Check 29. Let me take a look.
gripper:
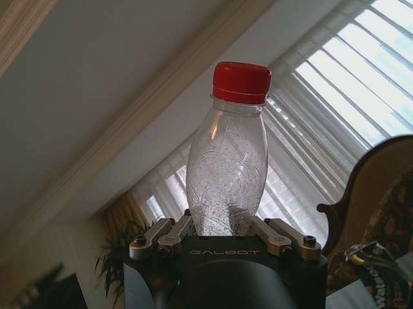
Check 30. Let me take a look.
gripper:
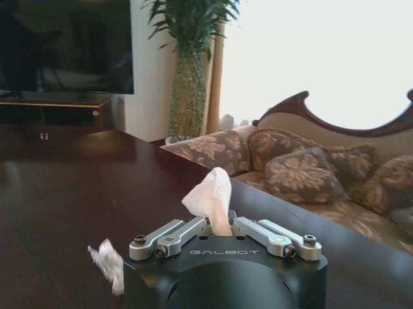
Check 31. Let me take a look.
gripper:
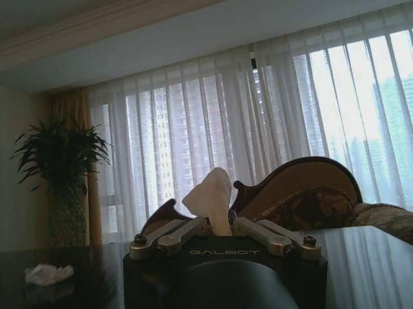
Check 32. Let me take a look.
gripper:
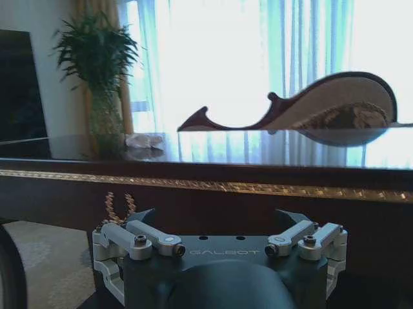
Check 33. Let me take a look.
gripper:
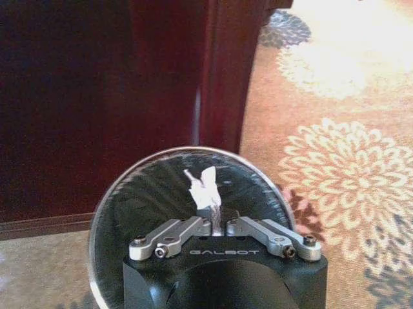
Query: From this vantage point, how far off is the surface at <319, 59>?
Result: 3.2 feet
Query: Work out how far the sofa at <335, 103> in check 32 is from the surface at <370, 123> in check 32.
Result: 1.0 feet
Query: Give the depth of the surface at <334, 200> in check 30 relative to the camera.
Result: 3.8 feet
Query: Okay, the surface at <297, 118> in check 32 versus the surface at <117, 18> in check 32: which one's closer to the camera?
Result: the surface at <297, 118> in check 32
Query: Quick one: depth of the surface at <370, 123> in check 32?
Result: 4.8 feet
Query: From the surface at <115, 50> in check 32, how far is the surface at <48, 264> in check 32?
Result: 5.6 feet
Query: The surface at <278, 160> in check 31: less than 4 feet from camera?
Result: no
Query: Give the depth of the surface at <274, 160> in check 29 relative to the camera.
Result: 8.2 feet
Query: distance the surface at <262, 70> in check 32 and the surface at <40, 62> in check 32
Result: 7.3 feet
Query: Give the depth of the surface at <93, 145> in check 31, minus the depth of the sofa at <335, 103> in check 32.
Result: 2.1 feet
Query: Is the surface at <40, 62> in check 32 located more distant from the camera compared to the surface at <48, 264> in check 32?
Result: yes
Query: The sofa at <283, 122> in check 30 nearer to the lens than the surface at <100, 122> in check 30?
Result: yes
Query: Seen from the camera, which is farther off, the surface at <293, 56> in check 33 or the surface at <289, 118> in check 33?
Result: the surface at <293, 56> in check 33
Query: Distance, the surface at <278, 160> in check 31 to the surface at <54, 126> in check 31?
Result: 6.7 feet
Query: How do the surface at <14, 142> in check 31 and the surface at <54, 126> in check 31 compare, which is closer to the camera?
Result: the surface at <54, 126> in check 31
